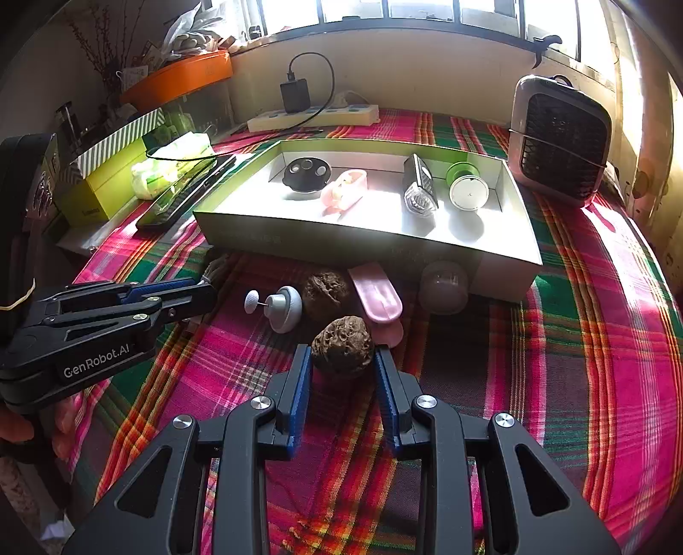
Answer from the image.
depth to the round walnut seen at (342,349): 10.8 cm
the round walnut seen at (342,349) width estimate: 2.8 cm
